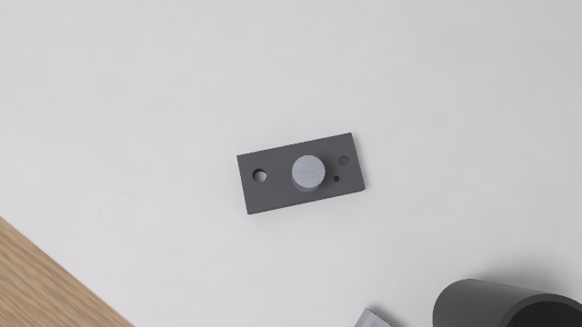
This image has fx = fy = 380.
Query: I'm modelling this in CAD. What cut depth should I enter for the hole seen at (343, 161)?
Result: 0.4 cm.
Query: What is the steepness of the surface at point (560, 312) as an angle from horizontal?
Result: 90°.
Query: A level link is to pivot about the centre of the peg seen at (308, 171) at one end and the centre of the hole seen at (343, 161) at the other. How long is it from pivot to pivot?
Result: 3.8 cm.
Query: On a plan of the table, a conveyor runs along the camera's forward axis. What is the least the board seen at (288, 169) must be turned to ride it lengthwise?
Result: 76°.
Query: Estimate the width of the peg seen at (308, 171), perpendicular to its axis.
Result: 2.7 cm.
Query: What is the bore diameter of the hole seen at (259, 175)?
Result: 1.3 cm.
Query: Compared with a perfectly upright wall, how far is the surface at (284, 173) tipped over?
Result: 90°.
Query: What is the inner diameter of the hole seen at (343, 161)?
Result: 1.0 cm.
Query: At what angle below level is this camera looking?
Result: 79°.
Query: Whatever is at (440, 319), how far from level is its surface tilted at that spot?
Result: 89°.
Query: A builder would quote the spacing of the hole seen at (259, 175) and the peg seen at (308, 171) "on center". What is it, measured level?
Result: 4.4 cm.
